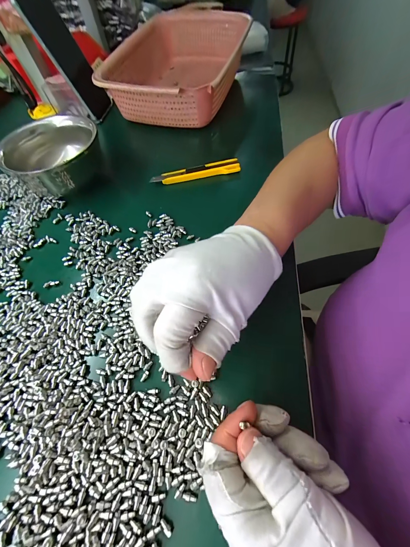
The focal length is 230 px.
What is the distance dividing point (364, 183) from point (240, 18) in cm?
44.2

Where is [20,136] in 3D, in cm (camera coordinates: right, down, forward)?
(-23.8, -17.7, 29.5)

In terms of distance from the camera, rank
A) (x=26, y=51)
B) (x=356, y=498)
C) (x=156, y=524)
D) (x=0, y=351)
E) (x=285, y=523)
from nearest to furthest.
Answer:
(x=285, y=523)
(x=156, y=524)
(x=356, y=498)
(x=0, y=351)
(x=26, y=51)

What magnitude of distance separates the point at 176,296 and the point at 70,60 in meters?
0.506

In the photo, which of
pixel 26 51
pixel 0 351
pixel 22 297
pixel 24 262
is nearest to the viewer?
pixel 0 351

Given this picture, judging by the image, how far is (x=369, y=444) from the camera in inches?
6.95

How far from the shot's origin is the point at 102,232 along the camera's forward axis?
0.292m

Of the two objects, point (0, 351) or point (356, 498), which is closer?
point (356, 498)

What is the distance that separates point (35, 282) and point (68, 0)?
0.715 m

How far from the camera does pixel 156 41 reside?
1.588 feet

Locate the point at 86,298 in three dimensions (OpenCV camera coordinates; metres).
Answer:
(-0.126, 0.027, 0.245)

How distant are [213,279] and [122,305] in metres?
0.137

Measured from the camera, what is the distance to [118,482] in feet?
0.548

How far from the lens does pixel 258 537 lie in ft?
0.357

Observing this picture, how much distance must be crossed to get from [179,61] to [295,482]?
73.7 cm

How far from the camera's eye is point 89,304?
0.243 meters

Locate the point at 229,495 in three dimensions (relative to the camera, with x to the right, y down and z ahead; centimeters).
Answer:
(1.3, 11.6, 12.0)

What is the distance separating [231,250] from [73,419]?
0.604 ft

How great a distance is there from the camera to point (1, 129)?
0.577m

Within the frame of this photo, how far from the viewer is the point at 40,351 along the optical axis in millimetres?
218

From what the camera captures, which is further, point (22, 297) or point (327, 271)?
point (327, 271)

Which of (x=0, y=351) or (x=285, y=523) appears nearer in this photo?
(x=285, y=523)

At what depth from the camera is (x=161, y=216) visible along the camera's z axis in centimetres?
29.7
